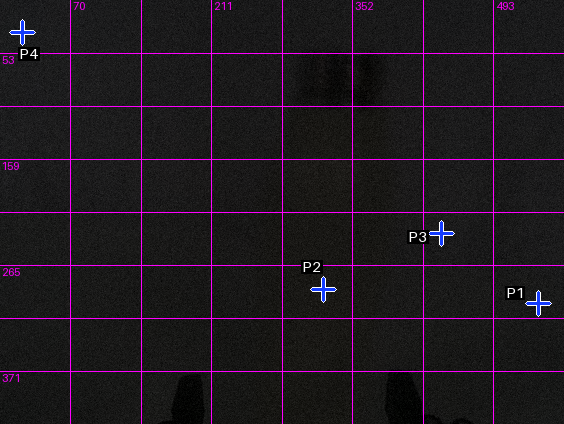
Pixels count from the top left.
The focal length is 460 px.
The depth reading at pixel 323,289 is 17.8 cm.
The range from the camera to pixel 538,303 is 47.0 cm.
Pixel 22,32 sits 62.7 cm from the camera.
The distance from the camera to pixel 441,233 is 59.4 cm.
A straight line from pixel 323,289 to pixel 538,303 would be 38.9 cm long.
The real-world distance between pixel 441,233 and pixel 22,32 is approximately 61.7 cm.
